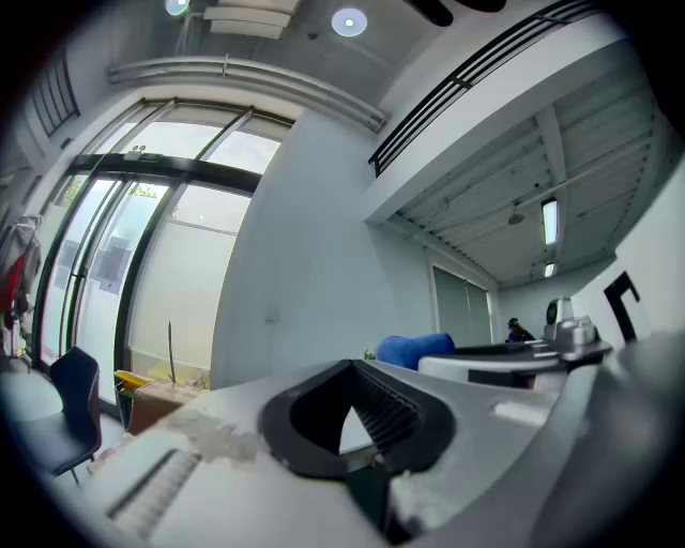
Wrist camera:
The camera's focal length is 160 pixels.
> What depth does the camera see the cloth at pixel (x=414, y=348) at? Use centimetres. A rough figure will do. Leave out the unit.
16
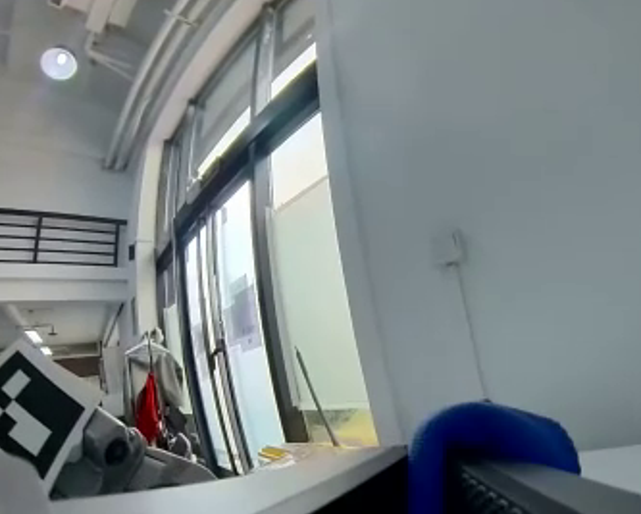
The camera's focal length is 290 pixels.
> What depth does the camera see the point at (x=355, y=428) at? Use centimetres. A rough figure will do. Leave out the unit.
131
